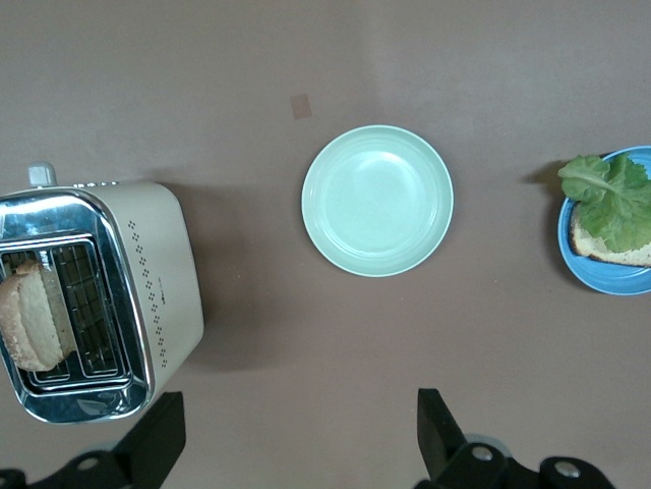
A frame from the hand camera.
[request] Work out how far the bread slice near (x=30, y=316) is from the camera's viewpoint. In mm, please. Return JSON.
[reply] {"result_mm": 359}
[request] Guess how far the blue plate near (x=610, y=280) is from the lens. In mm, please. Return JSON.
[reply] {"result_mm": 541}
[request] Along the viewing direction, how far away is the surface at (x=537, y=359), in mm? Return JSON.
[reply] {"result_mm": 583}
